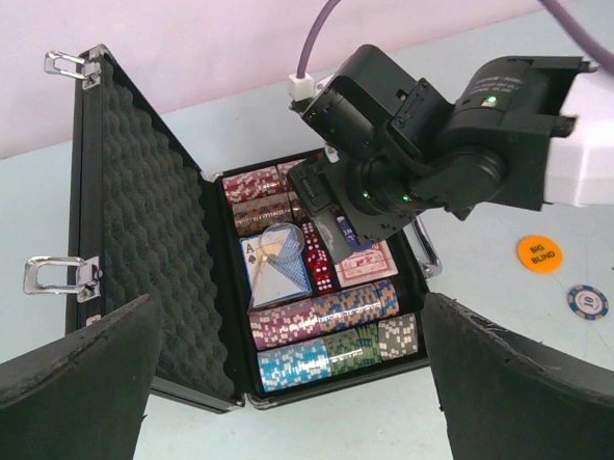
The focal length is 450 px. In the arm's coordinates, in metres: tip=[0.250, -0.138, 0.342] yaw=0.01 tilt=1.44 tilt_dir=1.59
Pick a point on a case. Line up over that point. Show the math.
Case: pixel (155, 239)
Spot straight below the gripper: (322, 450)
Gap right in the picture ≈ -0.135 m
Gap up in the picture ≈ 0.153 m
Picture right, in the arm's axes = (cos(yaw), sin(yaw)) = (cos(0.01), sin(0.01)) = (1.000, 0.010)
Picture up, in the arm's axes = (-sin(yaw), cos(yaw)) = (-0.010, 1.000)
Move = gap right × picture right + gap up × picture up = -0.135 × (1.000, 0.010) + 0.153 × (-0.010, 1.000) = (-0.137, 0.152) m
New position = tip + move = (0.250, -0.138) + (-0.137, 0.152) = (0.113, 0.014) m
Length of the move = √((-0.137)² + 0.152²) = 0.205 m
Lined up before moving (within 0.02 m)? 0.205 ≥ 0.02, so no
